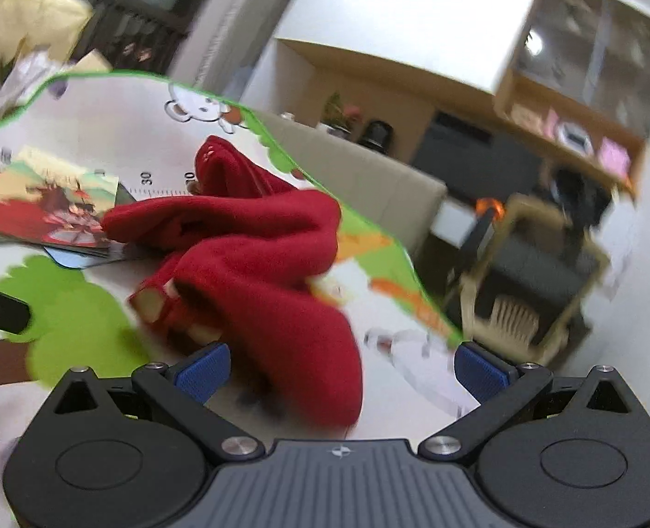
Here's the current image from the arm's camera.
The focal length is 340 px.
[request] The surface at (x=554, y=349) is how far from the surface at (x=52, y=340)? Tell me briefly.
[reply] 138.1cm
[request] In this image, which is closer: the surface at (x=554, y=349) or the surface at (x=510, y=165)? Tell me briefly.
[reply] The nearer one is the surface at (x=554, y=349).
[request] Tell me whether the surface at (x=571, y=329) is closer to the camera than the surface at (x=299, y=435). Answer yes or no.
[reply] No
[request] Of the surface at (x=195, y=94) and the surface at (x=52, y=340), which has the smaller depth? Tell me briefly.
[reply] The surface at (x=52, y=340) is closer to the camera.
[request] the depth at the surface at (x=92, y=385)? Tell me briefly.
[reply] The camera is 7.1cm from the surface at (x=92, y=385).
